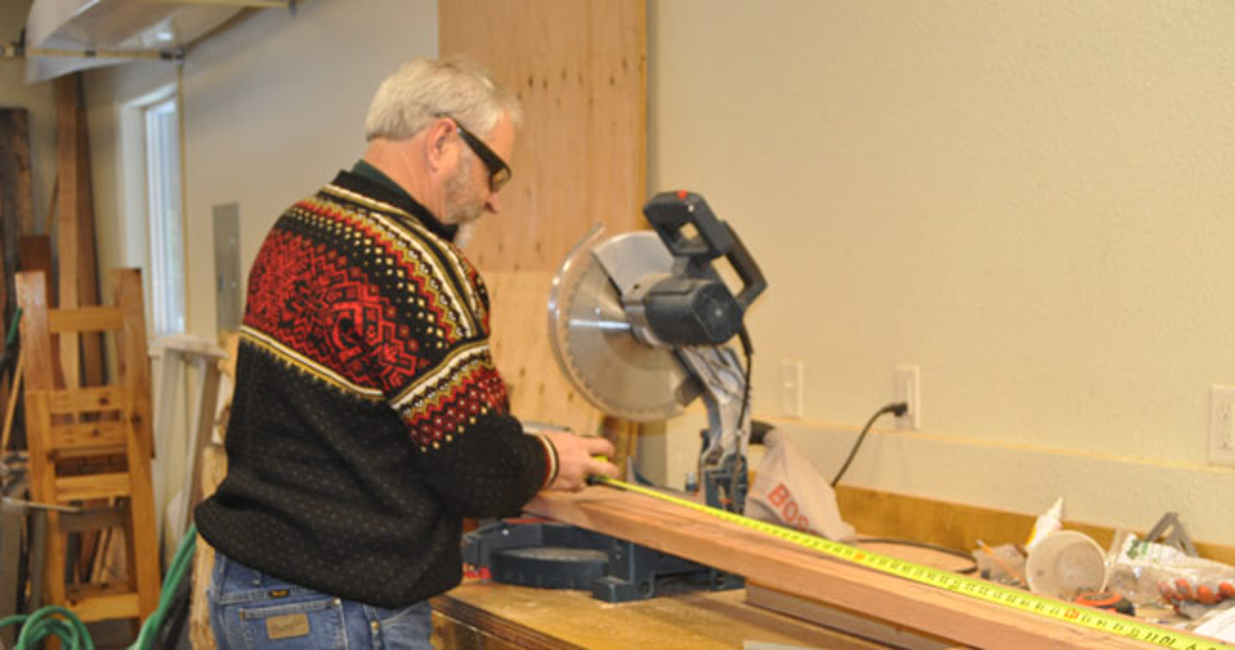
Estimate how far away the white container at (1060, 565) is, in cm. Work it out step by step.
Edges: (1024, 565), (1107, 565)
Physical span ≈ 12.6 cm
Apparent span = 1107 - 1024 = 83 px
Focal length ≈ 1260 px
Depth = focal length × physical span / apparent span = 1260 × 12.6 / 83 = 191.3 cm
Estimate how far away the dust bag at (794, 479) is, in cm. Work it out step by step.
Edges: (744, 505), (856, 537)
Physical span ≈ 20.6 cm
Apparent span = √((856 - 744)² + (537 - 505)²) = 116 px
Depth = focal length × physical span / apparent span = 1260 × 20.6 / 116 = 223.8 cm
